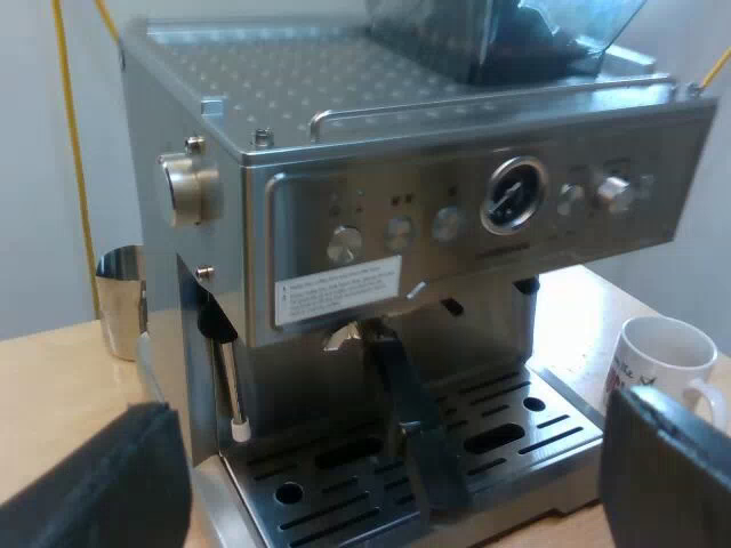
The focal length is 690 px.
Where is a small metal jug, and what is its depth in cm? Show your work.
Position in the image: (120, 299)
Endpoints: (117, 247), (127, 361)
Apparent span = √((127 − 117)² + (361 − 247)²) = 114 px
Actual span ≈ 11.0 cm
Depth = focal length × actual span ÷ apparent span = 690 × 11.0 ÷ 114 = 66.6 cm
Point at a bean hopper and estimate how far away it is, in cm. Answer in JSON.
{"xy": [503, 34], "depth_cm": 38.1}
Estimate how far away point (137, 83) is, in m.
0.422
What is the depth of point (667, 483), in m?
0.096
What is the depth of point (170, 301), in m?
0.465
